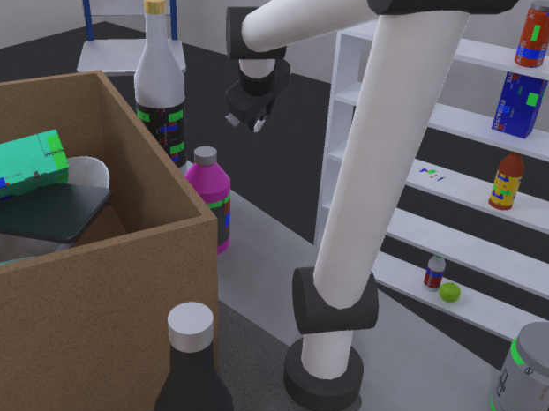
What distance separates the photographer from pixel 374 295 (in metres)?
0.53

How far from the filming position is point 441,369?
25.76 inches

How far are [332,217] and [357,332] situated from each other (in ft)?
0.94

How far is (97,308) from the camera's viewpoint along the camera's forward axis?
0.48m

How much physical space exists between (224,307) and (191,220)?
254 mm

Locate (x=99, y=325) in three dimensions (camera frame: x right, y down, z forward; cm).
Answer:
(-15.2, 10.5, 49.2)

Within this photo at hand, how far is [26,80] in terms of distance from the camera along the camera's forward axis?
2.420ft

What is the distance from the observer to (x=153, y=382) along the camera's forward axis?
56.2 cm

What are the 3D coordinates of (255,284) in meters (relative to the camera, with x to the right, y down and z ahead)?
(-0.025, 0.105, 0.759)

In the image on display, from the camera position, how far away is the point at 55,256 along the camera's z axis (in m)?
0.44

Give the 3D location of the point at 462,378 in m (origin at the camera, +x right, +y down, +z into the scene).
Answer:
(0.210, 0.194, 0.645)

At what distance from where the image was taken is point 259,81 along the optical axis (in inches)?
30.64

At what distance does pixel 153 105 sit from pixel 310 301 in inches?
18.19

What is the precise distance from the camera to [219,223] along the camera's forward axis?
0.78 m

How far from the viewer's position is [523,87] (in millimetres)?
1491
